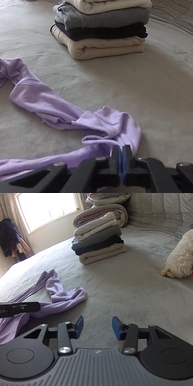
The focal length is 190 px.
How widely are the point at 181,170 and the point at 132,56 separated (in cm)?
38.8

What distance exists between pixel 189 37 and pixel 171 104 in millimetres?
367

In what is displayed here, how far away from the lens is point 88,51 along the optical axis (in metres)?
0.40

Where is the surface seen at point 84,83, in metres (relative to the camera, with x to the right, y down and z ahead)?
(-0.021, -0.024, 0.339)

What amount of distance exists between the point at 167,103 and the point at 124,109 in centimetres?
8.4

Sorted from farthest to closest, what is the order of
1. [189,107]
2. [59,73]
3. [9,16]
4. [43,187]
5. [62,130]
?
[9,16], [59,73], [189,107], [62,130], [43,187]

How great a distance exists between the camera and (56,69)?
0.36 meters

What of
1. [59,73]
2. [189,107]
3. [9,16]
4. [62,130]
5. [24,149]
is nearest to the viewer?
[24,149]

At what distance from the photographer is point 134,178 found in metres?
0.10

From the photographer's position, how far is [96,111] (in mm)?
280

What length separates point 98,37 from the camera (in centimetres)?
39.1

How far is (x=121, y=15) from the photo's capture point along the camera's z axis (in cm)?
38.6

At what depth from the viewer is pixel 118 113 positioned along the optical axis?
0.27 m

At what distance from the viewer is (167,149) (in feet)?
0.79

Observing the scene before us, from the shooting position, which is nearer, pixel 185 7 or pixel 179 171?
pixel 179 171

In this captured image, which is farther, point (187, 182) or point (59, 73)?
point (59, 73)

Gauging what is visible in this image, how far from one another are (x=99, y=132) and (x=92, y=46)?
21.3 centimetres

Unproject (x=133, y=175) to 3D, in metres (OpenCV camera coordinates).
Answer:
(0.019, 0.042, 0.095)

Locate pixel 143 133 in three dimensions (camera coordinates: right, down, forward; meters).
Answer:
(0.066, 0.052, 0.262)

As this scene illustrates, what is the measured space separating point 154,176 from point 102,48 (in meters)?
0.36

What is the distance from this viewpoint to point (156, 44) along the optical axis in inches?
20.19

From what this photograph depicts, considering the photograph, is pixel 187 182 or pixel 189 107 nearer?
pixel 187 182

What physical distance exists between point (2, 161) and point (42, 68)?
0.700 feet
